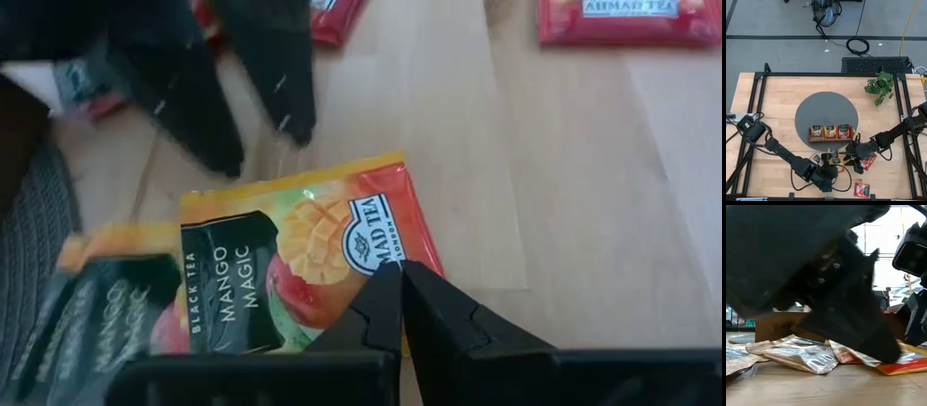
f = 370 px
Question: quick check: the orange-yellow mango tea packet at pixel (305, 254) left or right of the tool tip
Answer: left

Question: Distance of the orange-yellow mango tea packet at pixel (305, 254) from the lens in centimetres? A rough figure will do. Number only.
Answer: 10

